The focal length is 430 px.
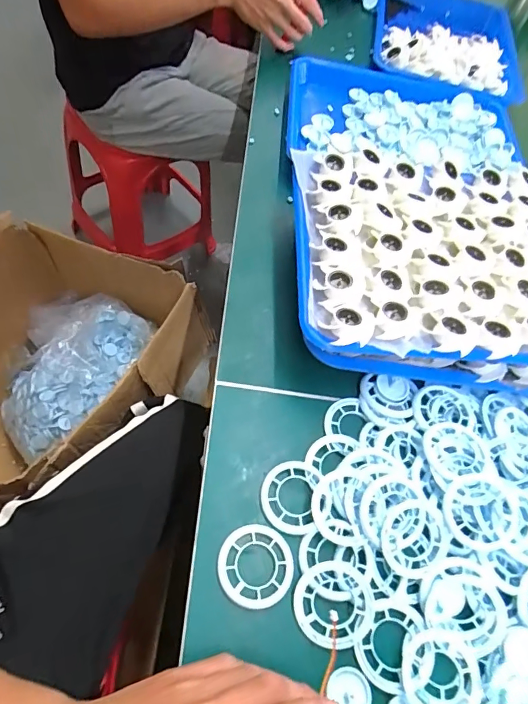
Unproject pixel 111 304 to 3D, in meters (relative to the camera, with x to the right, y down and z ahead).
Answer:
(-0.334, -0.102, 0.940)

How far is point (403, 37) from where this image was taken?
0.698 meters

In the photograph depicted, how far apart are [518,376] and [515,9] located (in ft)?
5.614

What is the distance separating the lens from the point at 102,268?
3.013 ft

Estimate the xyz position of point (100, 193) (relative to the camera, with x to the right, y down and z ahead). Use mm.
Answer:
(-513, -492, 1354)

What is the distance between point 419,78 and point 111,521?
755mm

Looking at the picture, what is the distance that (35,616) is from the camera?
455mm

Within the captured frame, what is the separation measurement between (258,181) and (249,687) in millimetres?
568

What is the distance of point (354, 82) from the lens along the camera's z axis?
0.656m

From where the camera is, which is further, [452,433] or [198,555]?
[452,433]

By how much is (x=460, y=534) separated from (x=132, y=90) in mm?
897

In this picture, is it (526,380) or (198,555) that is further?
(526,380)

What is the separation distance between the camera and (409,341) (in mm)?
377

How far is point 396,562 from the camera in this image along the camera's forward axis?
13.05 inches

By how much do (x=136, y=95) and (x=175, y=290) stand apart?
37.1 cm

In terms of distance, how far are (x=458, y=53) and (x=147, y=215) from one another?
1026 mm

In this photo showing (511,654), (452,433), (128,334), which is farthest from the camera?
(128,334)

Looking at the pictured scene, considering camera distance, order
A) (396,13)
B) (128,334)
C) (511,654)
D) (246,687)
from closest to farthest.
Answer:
(246,687) < (511,654) < (396,13) < (128,334)

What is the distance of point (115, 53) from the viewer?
783 mm

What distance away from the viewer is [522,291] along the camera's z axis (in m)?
0.412

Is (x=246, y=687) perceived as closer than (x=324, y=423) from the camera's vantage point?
Yes

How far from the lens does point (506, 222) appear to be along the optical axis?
451mm

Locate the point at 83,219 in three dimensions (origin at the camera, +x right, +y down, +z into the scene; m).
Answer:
(-0.534, -0.387, 1.273)
